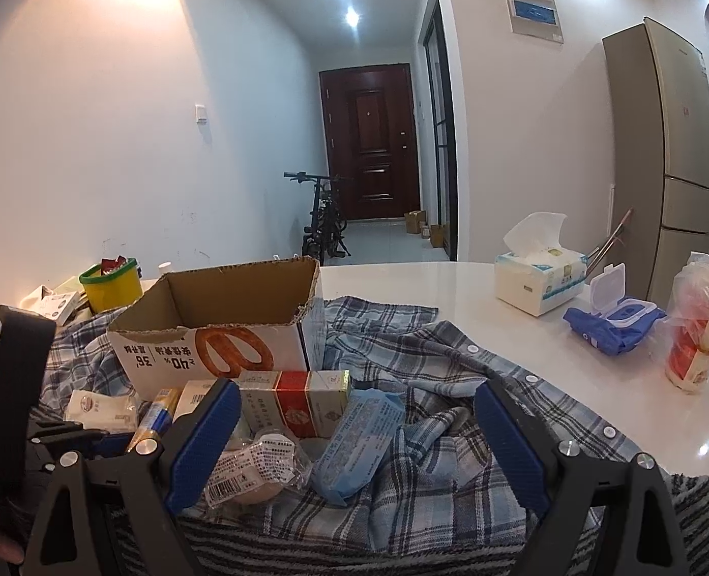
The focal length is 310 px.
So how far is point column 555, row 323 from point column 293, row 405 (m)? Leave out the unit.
0.339

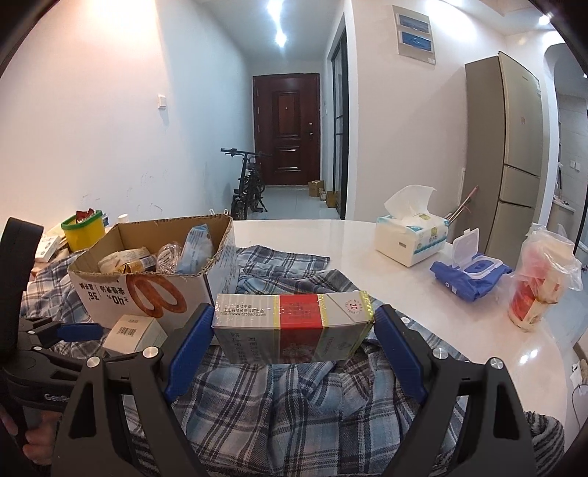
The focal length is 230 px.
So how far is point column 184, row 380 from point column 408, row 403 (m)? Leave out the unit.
0.165

